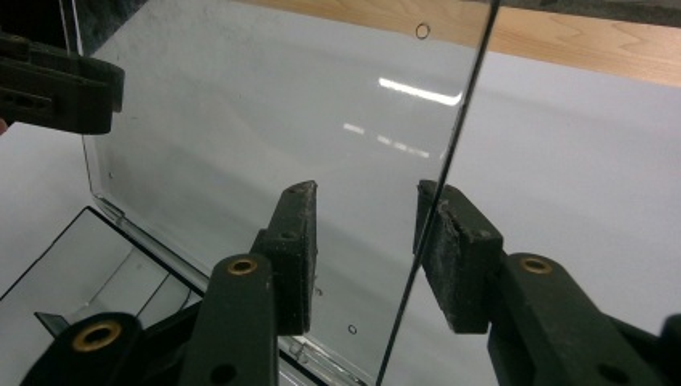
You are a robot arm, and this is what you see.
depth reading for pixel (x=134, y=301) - 20 cm
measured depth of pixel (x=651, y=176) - 17 cm
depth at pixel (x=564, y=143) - 19 cm
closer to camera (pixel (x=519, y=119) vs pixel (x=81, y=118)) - pixel (x=81, y=118)
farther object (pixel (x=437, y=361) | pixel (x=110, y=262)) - pixel (x=110, y=262)
